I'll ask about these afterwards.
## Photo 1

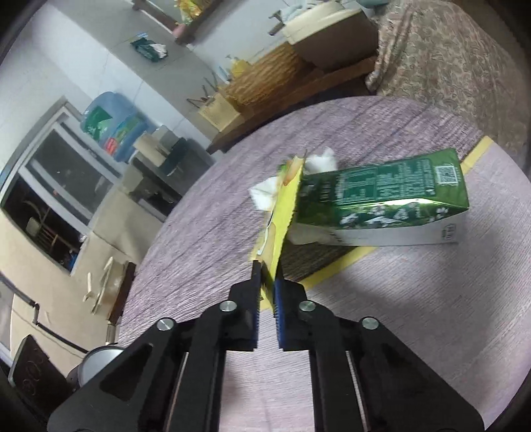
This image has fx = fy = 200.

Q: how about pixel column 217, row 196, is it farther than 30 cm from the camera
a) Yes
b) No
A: a
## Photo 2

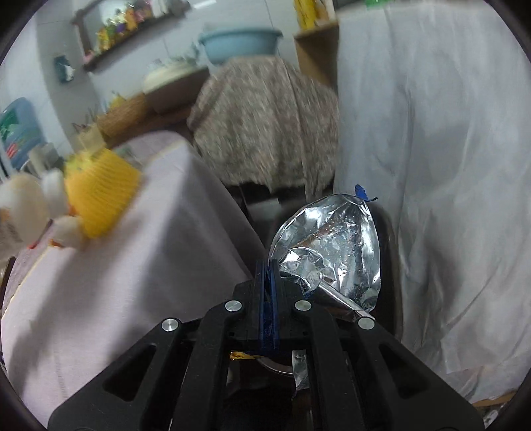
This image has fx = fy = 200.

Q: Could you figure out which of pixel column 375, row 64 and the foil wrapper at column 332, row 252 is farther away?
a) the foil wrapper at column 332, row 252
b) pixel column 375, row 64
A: b
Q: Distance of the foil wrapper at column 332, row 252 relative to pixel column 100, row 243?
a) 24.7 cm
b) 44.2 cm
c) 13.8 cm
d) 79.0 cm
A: a
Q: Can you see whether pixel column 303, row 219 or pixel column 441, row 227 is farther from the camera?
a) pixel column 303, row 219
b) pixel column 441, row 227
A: b
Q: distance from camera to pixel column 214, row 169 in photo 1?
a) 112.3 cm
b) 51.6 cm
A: b
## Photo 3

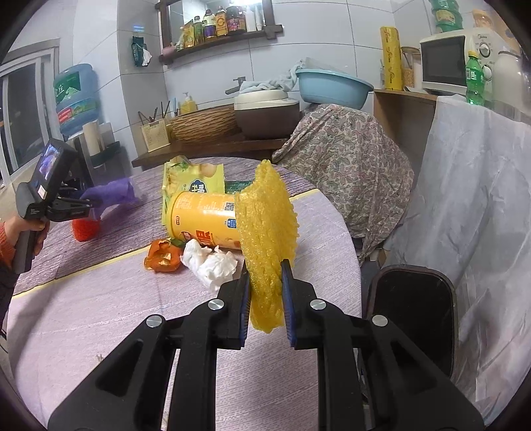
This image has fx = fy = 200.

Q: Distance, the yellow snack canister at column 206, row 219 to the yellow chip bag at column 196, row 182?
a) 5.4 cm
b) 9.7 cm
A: b
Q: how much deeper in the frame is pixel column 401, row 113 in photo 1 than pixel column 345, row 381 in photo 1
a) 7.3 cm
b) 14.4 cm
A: b
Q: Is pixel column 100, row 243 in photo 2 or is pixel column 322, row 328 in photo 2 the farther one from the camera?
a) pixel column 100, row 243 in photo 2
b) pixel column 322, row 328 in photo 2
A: a
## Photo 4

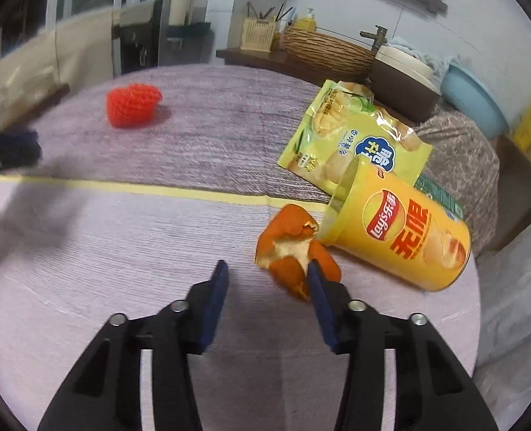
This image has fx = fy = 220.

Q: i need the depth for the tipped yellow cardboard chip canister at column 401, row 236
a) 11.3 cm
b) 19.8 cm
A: a
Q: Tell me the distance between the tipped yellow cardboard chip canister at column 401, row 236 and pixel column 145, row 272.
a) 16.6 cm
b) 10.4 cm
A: a
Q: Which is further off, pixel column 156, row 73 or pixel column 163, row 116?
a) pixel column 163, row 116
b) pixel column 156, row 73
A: b
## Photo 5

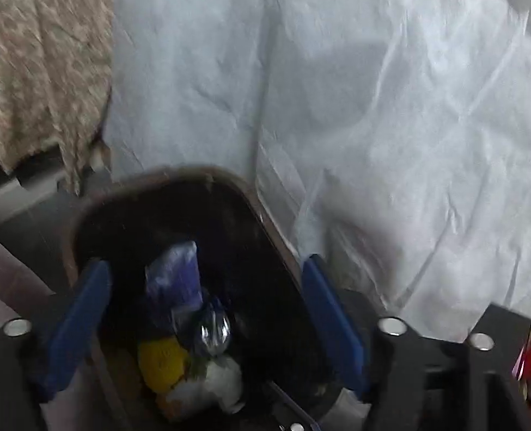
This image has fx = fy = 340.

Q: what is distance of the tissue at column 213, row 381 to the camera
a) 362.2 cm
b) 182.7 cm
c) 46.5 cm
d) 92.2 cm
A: c
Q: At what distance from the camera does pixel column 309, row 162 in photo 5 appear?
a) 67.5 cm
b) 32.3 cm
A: b
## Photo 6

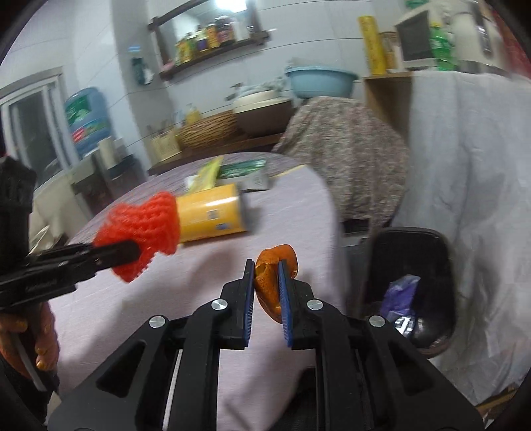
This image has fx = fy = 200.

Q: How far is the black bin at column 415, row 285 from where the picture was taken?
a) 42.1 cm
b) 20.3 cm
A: a
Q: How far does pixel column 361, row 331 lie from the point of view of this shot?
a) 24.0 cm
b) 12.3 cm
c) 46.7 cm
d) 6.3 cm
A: d
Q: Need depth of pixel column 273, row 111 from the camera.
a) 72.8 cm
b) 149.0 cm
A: a
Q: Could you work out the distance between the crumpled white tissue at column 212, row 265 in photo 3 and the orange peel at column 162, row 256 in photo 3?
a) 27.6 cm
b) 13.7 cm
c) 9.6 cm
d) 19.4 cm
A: c
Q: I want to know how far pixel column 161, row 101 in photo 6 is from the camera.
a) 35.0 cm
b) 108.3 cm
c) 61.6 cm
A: b
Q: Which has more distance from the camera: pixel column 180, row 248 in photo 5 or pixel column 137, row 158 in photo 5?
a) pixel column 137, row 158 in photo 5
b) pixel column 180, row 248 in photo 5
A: a
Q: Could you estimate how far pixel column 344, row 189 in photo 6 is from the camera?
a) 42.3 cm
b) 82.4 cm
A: b
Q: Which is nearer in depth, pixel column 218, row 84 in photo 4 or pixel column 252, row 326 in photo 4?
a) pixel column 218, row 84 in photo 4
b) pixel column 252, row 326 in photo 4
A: b
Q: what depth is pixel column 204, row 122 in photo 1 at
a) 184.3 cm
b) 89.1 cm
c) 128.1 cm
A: b
